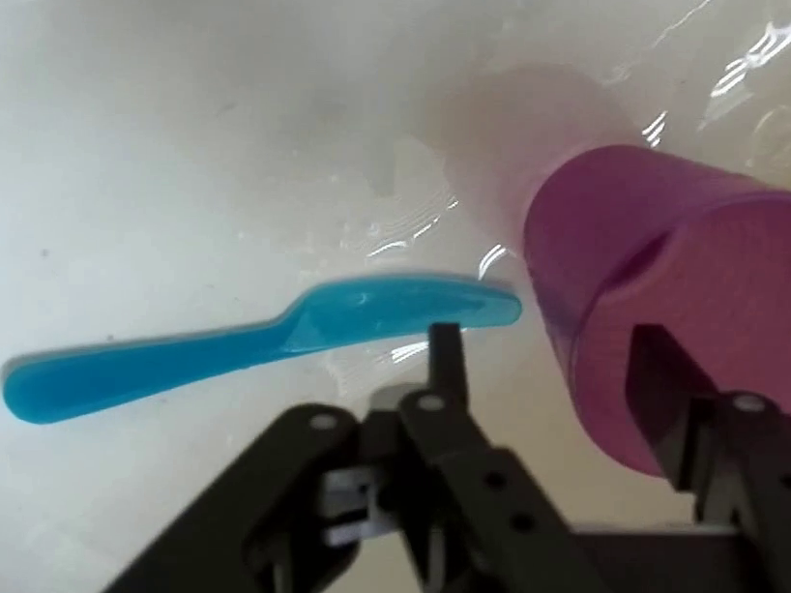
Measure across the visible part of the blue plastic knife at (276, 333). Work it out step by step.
Actual size ≈ 16.9 cm
Edge pixels: (3, 392), (500, 286)
Size in the image = sqrt((500 - 3)^2 + (392 - 286)^2) = 508 px
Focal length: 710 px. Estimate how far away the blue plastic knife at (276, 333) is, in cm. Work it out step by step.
Distance = focal length * actual size / size in the image = 710 * 16.9 / 508 = 23.6 cm
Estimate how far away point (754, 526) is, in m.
0.088
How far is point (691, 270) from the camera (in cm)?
23.0
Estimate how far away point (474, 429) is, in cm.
11.8
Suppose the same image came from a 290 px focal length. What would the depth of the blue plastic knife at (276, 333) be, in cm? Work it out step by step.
Distance = focal length * actual size / size in the image = 290 * 16.9 / 508 = 9.6 cm
